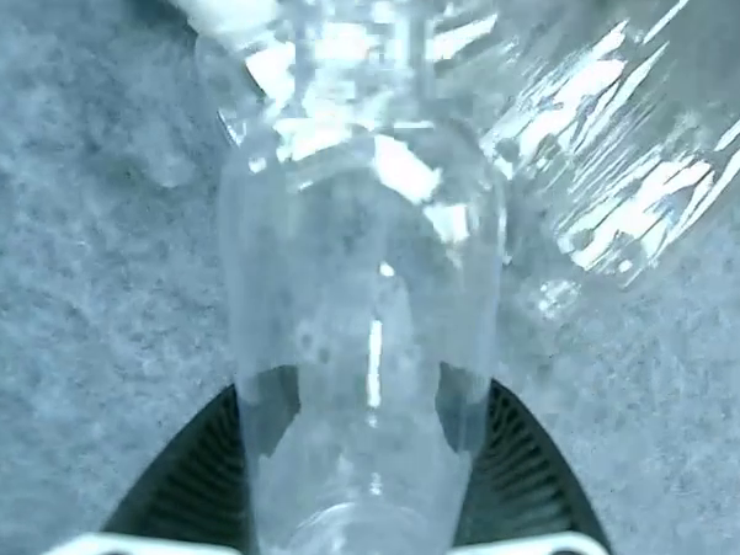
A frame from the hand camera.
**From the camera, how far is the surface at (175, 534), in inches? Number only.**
3.1

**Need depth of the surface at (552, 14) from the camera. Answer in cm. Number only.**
19.5

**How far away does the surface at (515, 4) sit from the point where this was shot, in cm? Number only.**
19.2

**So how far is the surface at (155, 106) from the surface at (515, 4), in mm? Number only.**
125

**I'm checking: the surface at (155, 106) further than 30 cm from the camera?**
No

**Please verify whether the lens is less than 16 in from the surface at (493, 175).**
Yes

